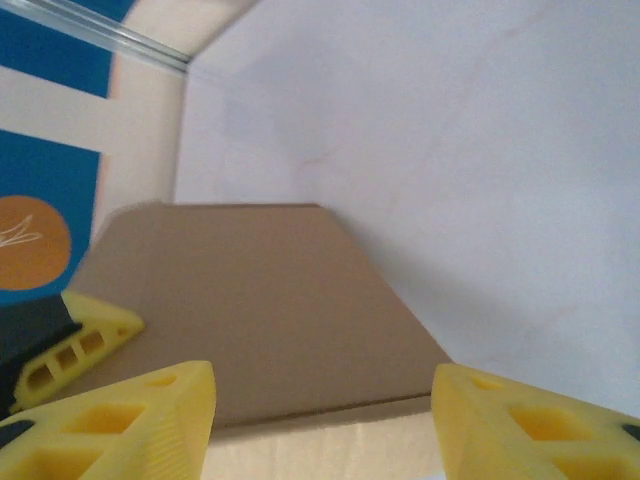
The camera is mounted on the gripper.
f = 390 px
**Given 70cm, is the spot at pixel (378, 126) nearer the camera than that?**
Yes.

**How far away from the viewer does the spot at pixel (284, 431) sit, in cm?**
15.5cm.

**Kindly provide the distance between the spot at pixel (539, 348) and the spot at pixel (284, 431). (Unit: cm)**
19.1cm.

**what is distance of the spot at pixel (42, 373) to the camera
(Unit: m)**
0.166m.

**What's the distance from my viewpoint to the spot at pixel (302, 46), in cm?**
51.0cm.

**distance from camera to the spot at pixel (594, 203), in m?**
0.245m.

